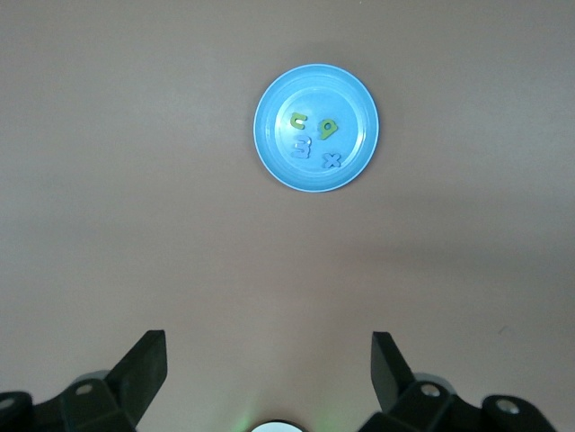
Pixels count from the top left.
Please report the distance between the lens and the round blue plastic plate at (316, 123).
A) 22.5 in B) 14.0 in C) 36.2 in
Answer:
A)
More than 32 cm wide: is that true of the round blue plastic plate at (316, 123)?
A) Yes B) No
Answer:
B)
